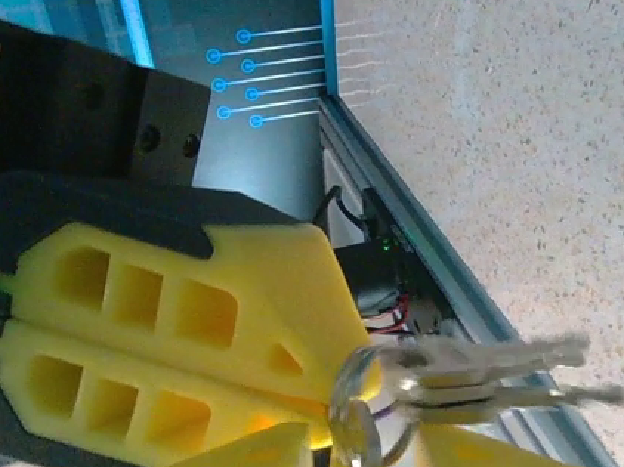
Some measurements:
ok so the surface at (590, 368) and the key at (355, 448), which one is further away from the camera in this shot the surface at (590, 368)
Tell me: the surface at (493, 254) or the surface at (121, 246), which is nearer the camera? the surface at (121, 246)
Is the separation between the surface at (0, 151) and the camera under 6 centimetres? nope
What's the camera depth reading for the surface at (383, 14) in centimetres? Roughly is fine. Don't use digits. forty-six centimetres
